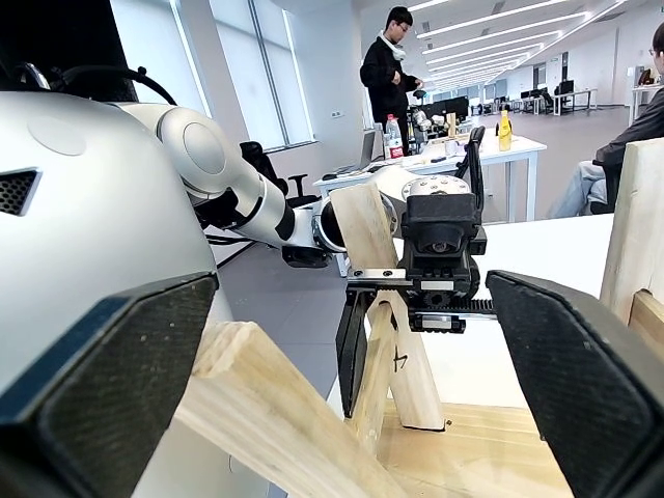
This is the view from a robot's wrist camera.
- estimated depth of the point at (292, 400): 12.4 centimeters
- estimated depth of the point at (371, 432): 20.7 centimeters
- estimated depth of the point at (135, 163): 18.6 centimeters
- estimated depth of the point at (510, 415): 31.5 centimeters
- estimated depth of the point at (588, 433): 5.7 centimeters
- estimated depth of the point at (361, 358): 22.1 centimeters
